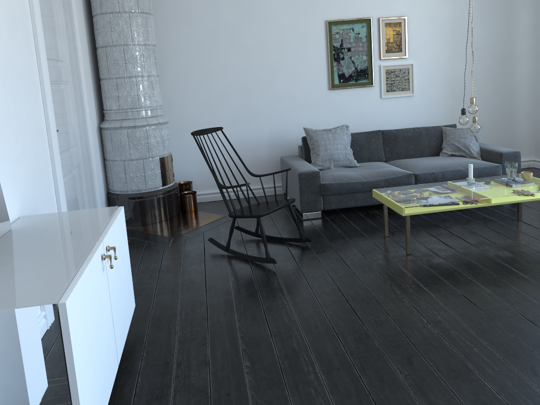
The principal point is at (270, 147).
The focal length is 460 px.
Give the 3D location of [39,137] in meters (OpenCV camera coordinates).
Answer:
(-1.49, -0.06, 3.01)

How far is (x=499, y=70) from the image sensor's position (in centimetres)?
591

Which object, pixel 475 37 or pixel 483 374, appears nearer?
pixel 483 374

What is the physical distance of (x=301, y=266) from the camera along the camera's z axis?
11.4ft

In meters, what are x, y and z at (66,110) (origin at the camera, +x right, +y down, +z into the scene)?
(-1.69, -0.30, 3.85)

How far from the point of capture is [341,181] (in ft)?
14.9

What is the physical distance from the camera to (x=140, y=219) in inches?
187

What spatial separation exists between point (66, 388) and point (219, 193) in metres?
4.03

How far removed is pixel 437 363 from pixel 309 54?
3930 millimetres

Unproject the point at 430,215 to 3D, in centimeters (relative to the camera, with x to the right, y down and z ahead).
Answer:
(153, 66, 443)

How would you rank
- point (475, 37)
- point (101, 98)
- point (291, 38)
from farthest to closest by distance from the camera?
point (475, 37)
point (291, 38)
point (101, 98)

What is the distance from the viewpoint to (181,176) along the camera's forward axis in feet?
17.9

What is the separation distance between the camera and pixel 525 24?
588 centimetres

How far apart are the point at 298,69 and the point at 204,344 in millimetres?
3660

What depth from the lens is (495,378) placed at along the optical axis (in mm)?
2081

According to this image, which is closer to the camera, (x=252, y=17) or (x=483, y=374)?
(x=483, y=374)

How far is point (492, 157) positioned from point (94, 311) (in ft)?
14.4

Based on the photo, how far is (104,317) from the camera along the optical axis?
1.98 meters

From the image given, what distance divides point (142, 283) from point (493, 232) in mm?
2849

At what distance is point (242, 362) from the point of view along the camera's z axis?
2334 millimetres

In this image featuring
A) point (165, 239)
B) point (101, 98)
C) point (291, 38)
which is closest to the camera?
point (165, 239)

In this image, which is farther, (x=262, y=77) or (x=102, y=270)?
(x=262, y=77)

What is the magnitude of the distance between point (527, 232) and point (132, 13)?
4089mm
